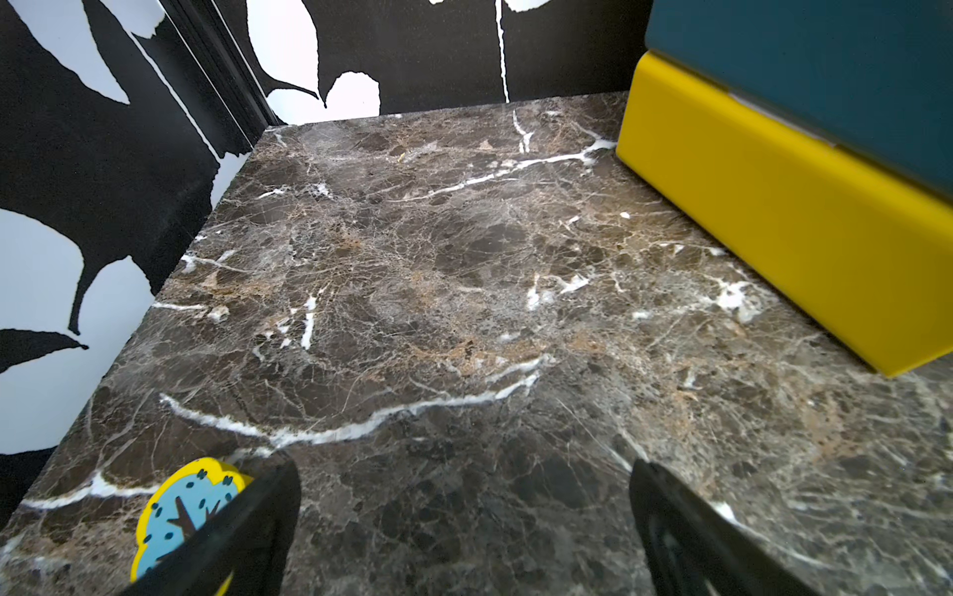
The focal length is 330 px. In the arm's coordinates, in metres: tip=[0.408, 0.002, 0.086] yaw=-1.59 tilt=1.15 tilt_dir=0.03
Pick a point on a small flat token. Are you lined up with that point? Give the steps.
Small flat token: pixel (179, 507)
Spot straight below the gripper: (485, 515)
Gap right in the picture ≈ -0.140 m
Gap up in the picture ≈ 0.002 m
Picture right, in the arm's axes = (cos(yaw), sin(yaw)) = (cos(-1.59), sin(-1.59)) = (-0.019, -1.000)
Picture up, in the arm's axes = (-sin(yaw), cos(yaw)) = (1.000, -0.019)
Move = gap right × picture right + gap up × picture up = -0.140 × (-0.019, -1.000) + 0.002 × (1.000, -0.019) = (0.005, 0.140) m
New position = tip + move = (0.408, 0.002) + (0.005, 0.140) = (0.413, 0.142) m
Length of the move = √(0.005² + 0.140²) = 0.140 m
Lined up (within 0.02 m)? 0.140 ≥ 0.02, so no
